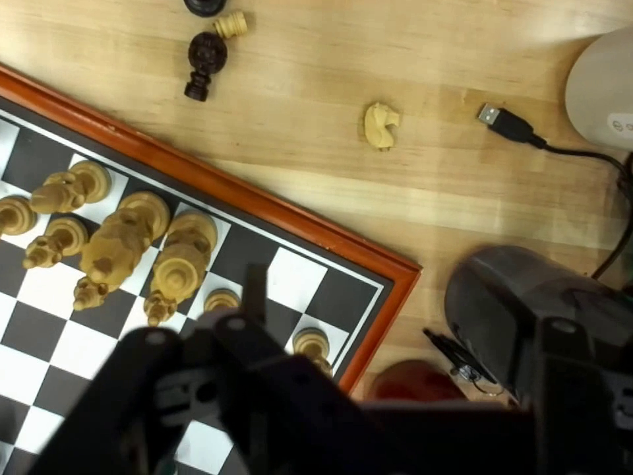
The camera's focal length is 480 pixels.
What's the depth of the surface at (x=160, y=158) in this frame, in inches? 13.2 in
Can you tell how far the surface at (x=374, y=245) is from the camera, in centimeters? 37.5 cm
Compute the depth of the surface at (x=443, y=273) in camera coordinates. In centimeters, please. 40.2 cm
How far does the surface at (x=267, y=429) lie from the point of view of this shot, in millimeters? 100 mm
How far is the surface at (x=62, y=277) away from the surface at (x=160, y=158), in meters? 0.115 m
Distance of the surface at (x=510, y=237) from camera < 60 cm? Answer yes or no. yes
